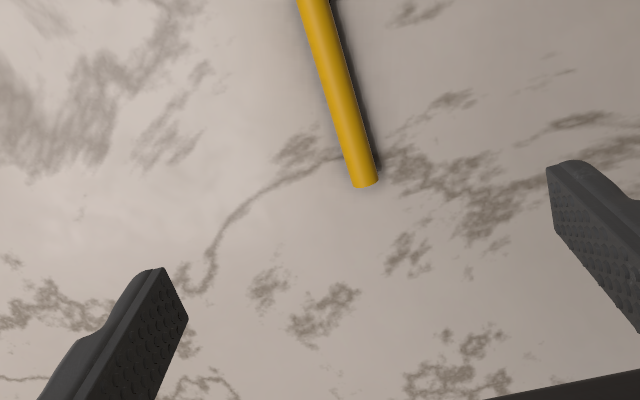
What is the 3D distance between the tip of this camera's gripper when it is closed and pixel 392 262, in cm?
19.2

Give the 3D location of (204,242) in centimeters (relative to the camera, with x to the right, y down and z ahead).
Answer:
(-7.4, 2.7, 33.7)

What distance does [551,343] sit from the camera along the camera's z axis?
360 millimetres

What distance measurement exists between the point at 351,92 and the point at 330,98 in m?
0.01

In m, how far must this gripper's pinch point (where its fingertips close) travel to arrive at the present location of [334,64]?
0.15

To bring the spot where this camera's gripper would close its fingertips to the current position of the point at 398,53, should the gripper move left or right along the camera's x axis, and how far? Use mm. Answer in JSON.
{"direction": "right", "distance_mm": 33}

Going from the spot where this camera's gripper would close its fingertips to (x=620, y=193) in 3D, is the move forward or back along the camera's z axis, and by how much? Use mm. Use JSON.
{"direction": "back", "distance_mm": 35}

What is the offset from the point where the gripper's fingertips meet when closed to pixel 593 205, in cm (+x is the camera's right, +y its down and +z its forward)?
(5.1, -1.3, -3.6)

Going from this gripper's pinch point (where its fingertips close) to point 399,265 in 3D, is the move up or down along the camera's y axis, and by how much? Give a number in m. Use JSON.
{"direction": "down", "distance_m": 0.028}

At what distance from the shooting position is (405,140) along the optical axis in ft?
1.00

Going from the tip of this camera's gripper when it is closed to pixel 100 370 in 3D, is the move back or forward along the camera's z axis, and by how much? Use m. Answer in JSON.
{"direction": "back", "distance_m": 0.036}

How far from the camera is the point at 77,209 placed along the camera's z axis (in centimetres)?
33.0

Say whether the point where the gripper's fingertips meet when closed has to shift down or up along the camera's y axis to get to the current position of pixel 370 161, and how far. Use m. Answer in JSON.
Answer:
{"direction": "up", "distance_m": 0.036}

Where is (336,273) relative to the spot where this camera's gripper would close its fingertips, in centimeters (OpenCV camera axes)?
(0.1, 3.4, 19.1)

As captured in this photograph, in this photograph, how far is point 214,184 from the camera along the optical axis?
0.32 metres

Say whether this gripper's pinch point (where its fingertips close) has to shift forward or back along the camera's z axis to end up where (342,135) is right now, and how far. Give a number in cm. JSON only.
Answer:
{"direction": "forward", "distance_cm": 13.9}

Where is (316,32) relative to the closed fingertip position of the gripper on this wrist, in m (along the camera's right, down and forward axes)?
(-0.011, -0.099, 0.115)

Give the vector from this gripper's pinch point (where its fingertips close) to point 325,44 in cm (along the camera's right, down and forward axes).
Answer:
(-0.7, -9.4, 11.8)

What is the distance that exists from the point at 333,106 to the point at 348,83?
0.048 feet

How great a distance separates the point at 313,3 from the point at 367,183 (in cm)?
10.1
